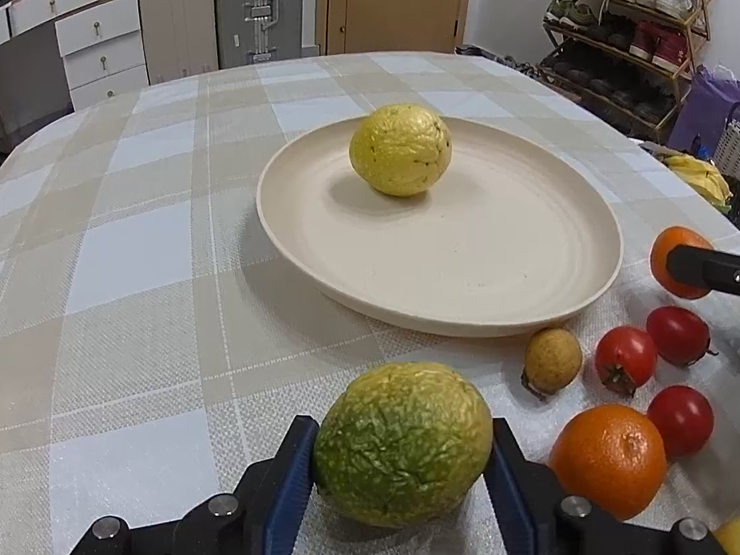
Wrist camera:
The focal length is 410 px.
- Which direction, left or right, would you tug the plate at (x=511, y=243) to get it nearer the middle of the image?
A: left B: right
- A
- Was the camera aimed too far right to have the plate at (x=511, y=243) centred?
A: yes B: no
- B
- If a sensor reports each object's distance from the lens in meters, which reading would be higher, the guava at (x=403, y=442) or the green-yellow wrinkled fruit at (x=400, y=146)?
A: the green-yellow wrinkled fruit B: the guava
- A
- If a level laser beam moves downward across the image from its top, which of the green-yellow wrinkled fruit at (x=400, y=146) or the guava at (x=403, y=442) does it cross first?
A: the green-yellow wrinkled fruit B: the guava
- A
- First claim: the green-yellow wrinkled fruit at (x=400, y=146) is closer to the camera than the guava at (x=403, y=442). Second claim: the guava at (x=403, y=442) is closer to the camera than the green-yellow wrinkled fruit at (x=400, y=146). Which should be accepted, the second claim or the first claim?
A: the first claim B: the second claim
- B
